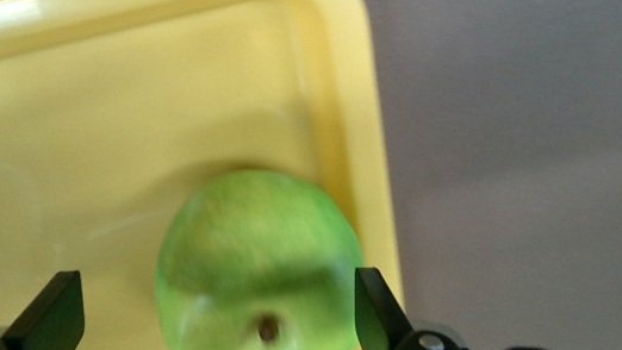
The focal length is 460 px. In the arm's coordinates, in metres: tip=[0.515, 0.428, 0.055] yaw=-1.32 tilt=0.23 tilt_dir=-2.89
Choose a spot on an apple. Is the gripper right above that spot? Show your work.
Apple: at (259, 260)
Going straight down, the gripper lands at: (219, 277)
Offset right in the image ≈ 0.015 m
Offset up in the image ≈ 0.013 m
Image right, in the arm's axes = (cos(yaw), sin(yaw)) = (cos(-1.32), sin(-1.32)) = (0.248, -0.969)
Image up, in the arm's axes = (-sin(yaw), cos(yaw)) = (0.969, 0.248)
Move = offset right × image right + offset up × image up = 0.015 × (0.248, -0.969) + 0.013 × (0.969, 0.248) = (0.016, -0.011) m
Goal = tip + move = (0.515, 0.428) + (0.016, -0.011) = (0.531, 0.417) m
Distance to move = √(0.016² + (-0.011)²) = 0.019 m
Lined up (within 0.02 m)? 0.019 < 0.02, so yes
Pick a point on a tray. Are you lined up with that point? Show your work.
Tray: at (47, 120)
Going straight down, the gripper lands at: (219, 277)
Offset right in the image ≈ -0.073 m
Offset up in the image ≈ 0.042 m
Image right, in the arm's axes = (cos(yaw), sin(yaw)) = (cos(-1.32), sin(-1.32)) = (0.248, -0.969)
Image up, in the arm's axes = (-sin(yaw), cos(yaw)) = (0.969, 0.248)
Move = offset right × image right + offset up × image up = -0.073 × (0.248, -0.969) + 0.042 × (0.969, 0.248) = (0.023, 0.081) m
Goal = tip + move = (0.515, 0.428) + (0.023, 0.081) = (0.538, 0.509) m
Distance to move = √(0.023² + 0.081²) = 0.084 m
Lined up (within 0.02 m)? 0.084 ≥ 0.02, so no
